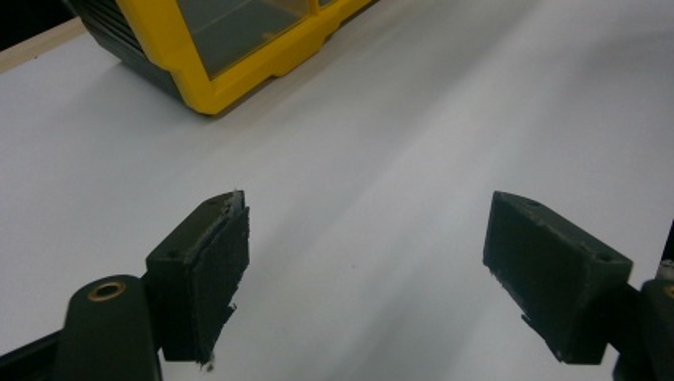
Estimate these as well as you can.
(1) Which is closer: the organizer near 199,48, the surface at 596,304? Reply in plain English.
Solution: Between the surface at 596,304 and the organizer near 199,48, the nearer to the camera turns out to be the surface at 596,304.
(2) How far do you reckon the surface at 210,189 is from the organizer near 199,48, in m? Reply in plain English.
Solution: From the surface at 210,189 to the organizer near 199,48 it is 0.094 metres.
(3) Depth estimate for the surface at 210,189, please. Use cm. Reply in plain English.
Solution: Relative to the camera, the surface at 210,189 sits at a depth of 23.1 centimetres.
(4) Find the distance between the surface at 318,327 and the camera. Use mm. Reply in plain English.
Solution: The estimated depth of the surface at 318,327 from the camera is 177 millimetres.
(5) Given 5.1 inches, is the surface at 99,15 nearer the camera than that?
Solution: no
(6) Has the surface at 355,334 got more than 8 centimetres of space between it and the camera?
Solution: yes
